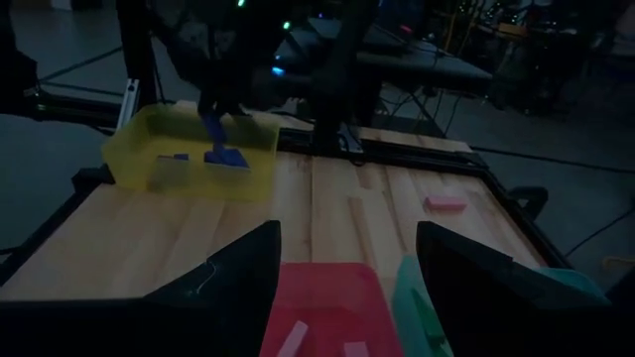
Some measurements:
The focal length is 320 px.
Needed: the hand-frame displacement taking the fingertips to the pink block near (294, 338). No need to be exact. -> Left: 38 mm, down: 209 mm and forward: 152 mm
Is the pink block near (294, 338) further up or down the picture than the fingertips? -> Down
